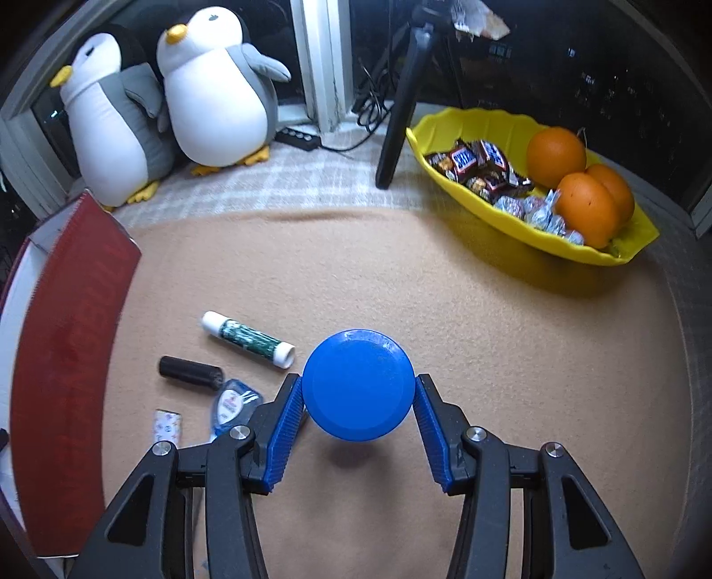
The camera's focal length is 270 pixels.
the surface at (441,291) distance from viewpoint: 19.0 cm
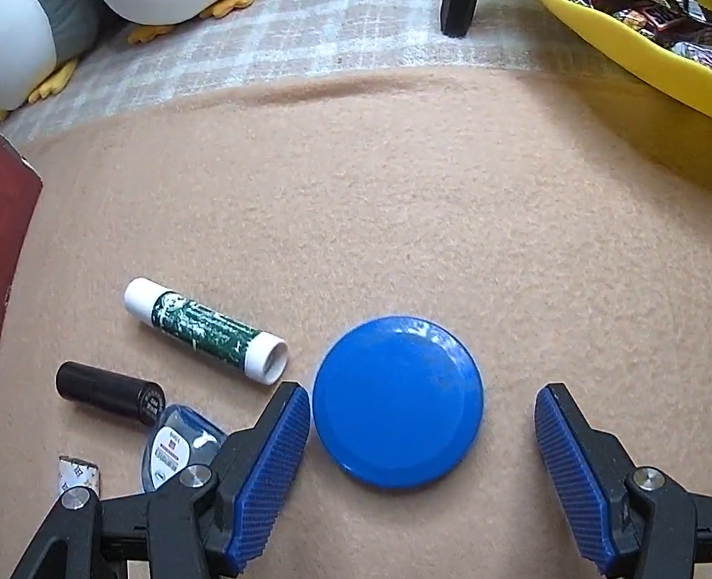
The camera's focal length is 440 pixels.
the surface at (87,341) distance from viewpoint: 17.0 cm
